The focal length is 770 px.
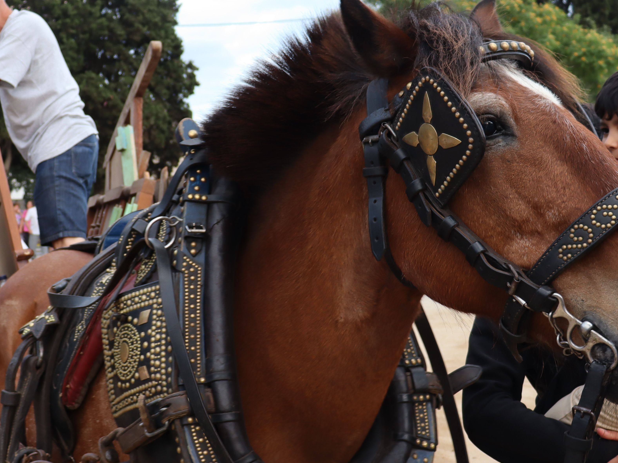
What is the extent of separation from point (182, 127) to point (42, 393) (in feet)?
3.21

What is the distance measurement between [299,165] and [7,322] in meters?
1.80

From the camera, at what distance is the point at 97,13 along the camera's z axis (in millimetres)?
25527

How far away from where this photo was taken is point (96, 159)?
3.99m

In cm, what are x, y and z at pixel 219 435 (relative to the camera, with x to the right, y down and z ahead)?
(-20, 46, 171)

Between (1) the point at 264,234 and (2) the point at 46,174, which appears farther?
(2) the point at 46,174

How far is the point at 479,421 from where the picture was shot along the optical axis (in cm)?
221

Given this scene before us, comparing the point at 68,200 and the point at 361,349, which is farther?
the point at 68,200

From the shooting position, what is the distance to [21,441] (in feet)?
8.11

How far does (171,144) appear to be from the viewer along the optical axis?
26148 millimetres

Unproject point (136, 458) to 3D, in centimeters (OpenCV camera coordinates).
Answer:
(-42, 56, 185)

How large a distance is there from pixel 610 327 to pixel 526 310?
15cm

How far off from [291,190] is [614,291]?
786 mm

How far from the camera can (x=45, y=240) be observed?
3.64 m

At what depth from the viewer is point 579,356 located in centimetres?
138

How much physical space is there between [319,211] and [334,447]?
565 mm

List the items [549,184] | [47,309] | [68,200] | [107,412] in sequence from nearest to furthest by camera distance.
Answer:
1. [549,184]
2. [107,412]
3. [47,309]
4. [68,200]

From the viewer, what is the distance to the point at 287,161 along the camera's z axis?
1.89 metres

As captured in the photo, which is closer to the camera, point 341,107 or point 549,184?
point 549,184

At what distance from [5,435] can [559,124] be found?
6.67 ft

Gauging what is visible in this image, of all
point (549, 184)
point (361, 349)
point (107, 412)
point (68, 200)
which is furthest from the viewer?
point (68, 200)

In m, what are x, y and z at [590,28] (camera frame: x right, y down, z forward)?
(9.74, -7.08, 27.53)

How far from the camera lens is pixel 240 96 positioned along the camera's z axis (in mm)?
1941
